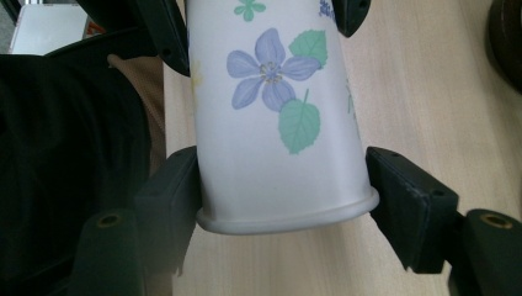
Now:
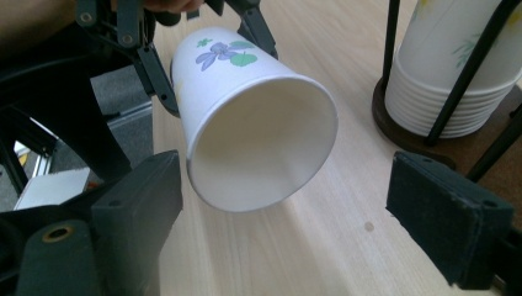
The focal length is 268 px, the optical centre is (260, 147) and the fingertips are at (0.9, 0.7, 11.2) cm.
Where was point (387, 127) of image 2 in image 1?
[508, 47]
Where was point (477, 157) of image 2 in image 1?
out of view
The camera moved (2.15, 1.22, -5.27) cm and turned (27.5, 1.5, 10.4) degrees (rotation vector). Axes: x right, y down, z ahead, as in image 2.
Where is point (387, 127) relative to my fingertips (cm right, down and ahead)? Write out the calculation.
Same point in image 1: (508, 47)
Lens distortion: small
Corrected for the turn = (508, 47) rotated by (-27.5, -1.5, -10.4) degrees = (466, 143)
Disparity in x = 466 - 387 = 79 px
Pixels from centre = 466 - 260 = 206 px
Depth = (focal length × move right - pixels from centre × move ahead) / disparity = (268 × 2.15 - 206 × (-5.27)) / 79 = (576.2 - (-1085.62)) / 79 = 1661.82 / 79 = 21.0 cm
Right of the camera = (x - centre x) × depth / focal length = (387 - 260) × 21.0 / 268 = 10.0 cm
Down from the camera = (y - centre y) × depth / focal length = (127 - 147) × 21.0 / 268 = -1.6 cm
From the fingertips = (right, down, depth) - fingertips = (10.0, -1.6, 21.0) - (0.9, 0.7, 11.2) = (9.1, -2.3, 9.8) cm
Would closing now pinch that exact spot? no
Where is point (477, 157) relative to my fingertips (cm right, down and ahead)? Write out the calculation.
Same point in image 1: out of view, so can't triangulate
Depth ≈ 18.0 cm
Right of the camera = (x - centre x) × depth / focal length = (477 - 260) × 18.0 / 268 = 14.6 cm
Down from the camera = (y - centre y) × depth / focal length = (157 - 147) × 18.0 / 268 = 0.7 cm
From the fingertips = (right, down, depth) - fingertips = (14.6, 0.7, 18.0) - (0.9, 0.7, 11.2) = (13.7, 0.0, 6.8) cm
Would closing now pinch that exact spot? no
